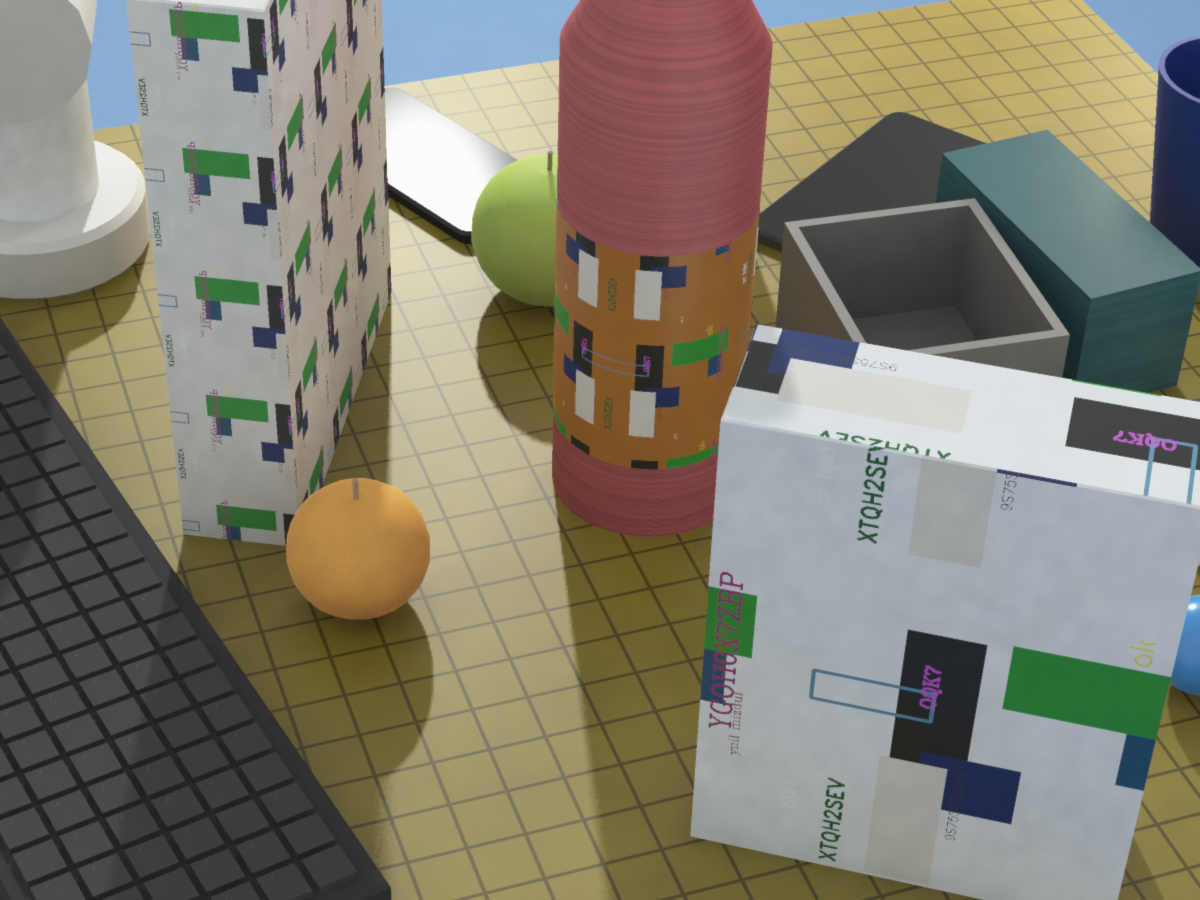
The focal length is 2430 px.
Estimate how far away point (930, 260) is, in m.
1.237
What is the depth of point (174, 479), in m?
1.139
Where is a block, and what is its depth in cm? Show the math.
Position in the image: (1084, 258)
Edge pixels: (999, 140), (1176, 385)
Span in pixels = sqrt((1176 - 999)**2 + (385 - 140)**2) = 302 px
True span ~ 15.7 cm
Distance from the camera = focal length * true span / span in pixels = 2430 * 15.7 / 302 = 126.3 cm
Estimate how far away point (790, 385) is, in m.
0.856
